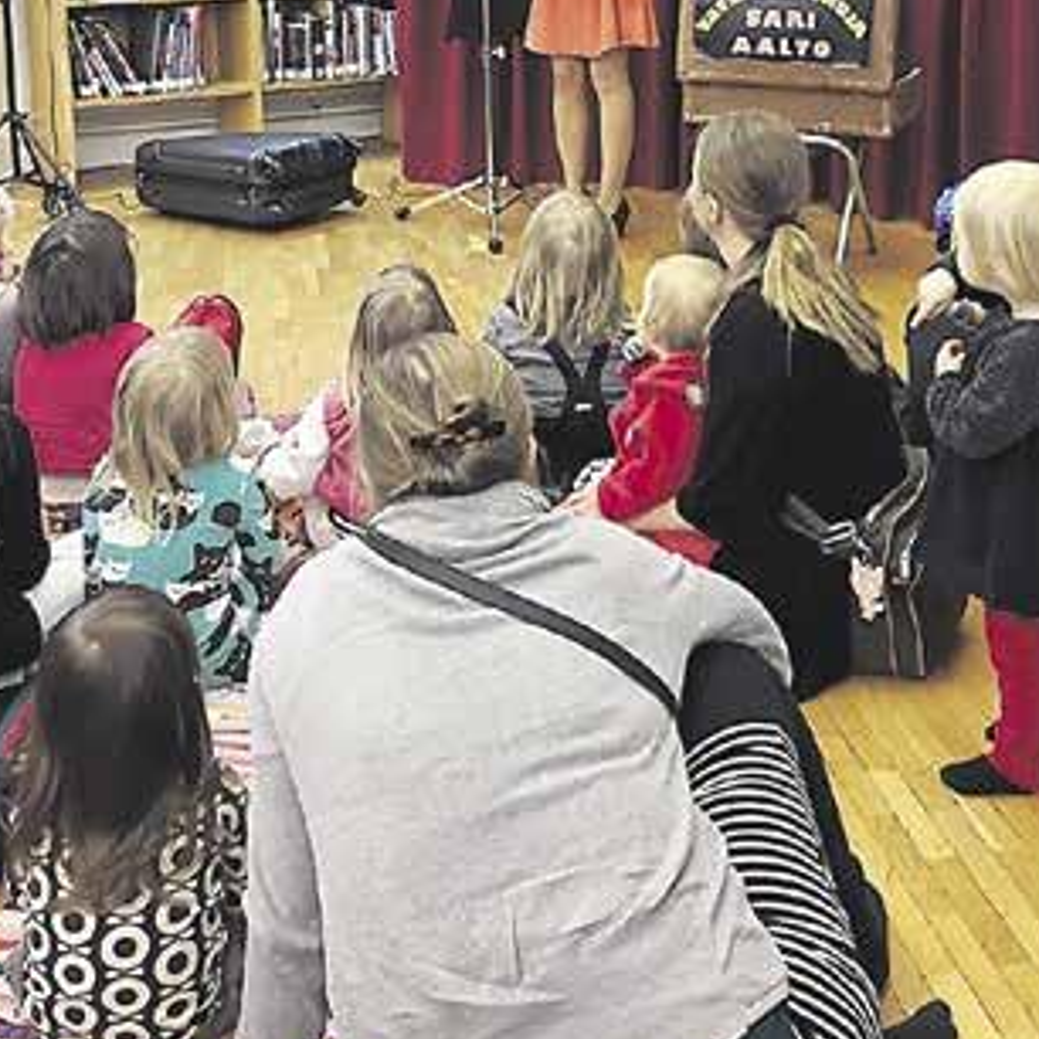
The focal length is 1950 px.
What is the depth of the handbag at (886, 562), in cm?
300.8
